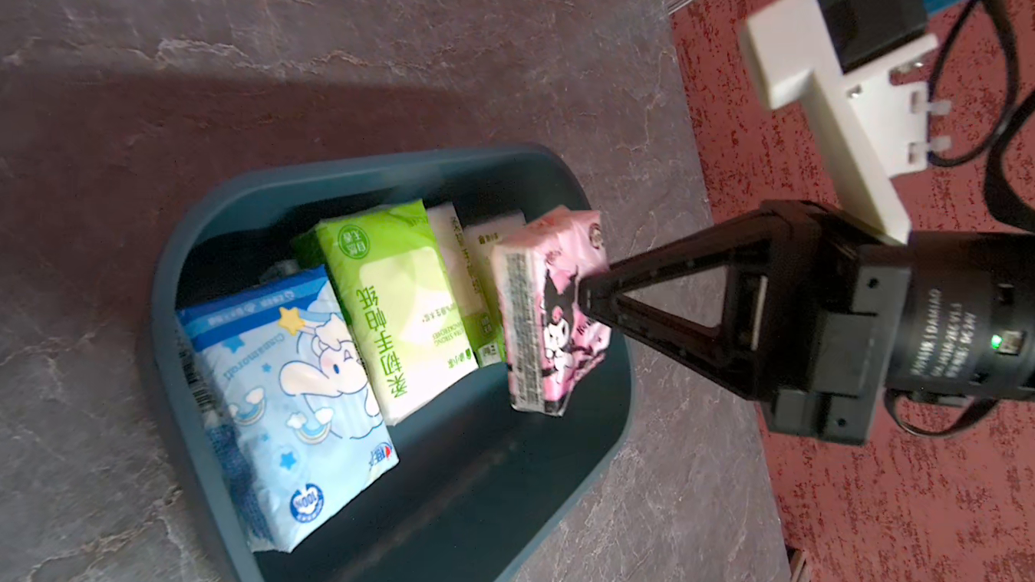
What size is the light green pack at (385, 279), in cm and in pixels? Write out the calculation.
Actual size ≈ 7.2 cm
Edges: (351, 215), (445, 389)
Apparent size = √((445 - 351)² + (389 - 215)²) = 198 px
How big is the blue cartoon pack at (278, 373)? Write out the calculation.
Actual size ≈ 7.1 cm
Edges: (250, 291), (328, 518)
Apparent size = √((328 - 250)² + (518 - 291)²) = 240 px
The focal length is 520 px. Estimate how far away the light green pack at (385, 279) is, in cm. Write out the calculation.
Depth = focal length × actual size / apparent size = 520 × 7.2 / 198 = 18.9 cm
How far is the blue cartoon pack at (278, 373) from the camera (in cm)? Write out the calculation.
Depth = focal length × actual size / apparent size = 520 × 7.1 / 240 = 15.4 cm
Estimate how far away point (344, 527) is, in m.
0.230
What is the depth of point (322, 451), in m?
0.163
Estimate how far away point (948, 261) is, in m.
0.176
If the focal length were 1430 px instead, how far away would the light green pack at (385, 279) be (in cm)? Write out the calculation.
Depth = focal length × actual size / apparent size = 1430 × 7.2 / 198 = 52.0 cm
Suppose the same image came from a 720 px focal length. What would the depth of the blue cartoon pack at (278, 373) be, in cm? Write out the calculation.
Depth = focal length × actual size / apparent size = 720 × 7.1 / 240 = 21.3 cm
